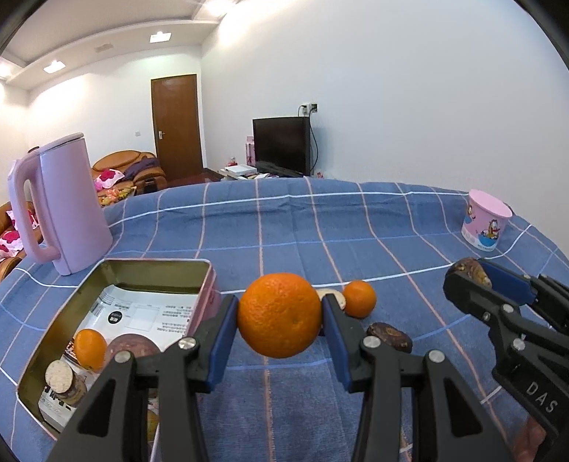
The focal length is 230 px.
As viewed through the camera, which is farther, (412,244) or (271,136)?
(271,136)

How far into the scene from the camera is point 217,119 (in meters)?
3.13

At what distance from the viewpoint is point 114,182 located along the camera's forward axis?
2.44 m

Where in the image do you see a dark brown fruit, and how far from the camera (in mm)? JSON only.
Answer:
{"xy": [389, 336], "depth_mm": 146}

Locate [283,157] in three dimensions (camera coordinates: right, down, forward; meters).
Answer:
(-0.003, -0.600, 1.761)

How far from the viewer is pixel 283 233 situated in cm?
33.3

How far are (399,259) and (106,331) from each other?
1.199 feet

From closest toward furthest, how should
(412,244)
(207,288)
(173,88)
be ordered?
(207,288)
(412,244)
(173,88)

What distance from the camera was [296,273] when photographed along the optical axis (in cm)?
25.6

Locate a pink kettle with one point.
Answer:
(65, 205)

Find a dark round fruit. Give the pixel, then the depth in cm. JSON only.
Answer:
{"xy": [133, 346], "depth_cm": 11.0}

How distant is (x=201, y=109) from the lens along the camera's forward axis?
3630 mm

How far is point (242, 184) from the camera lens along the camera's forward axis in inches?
14.79

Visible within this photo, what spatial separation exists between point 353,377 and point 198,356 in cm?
5.6

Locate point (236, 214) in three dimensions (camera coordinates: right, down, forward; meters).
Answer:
(-0.075, -0.026, 0.349)

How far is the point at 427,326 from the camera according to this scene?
17.3cm

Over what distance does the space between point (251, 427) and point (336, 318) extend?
0.10 metres

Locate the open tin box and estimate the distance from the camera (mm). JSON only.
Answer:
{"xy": [157, 265], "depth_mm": 203}

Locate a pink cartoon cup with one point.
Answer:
(487, 225)

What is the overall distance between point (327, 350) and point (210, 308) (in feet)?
0.34

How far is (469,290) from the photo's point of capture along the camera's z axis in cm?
9.1

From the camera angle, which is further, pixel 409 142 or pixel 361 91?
pixel 361 91
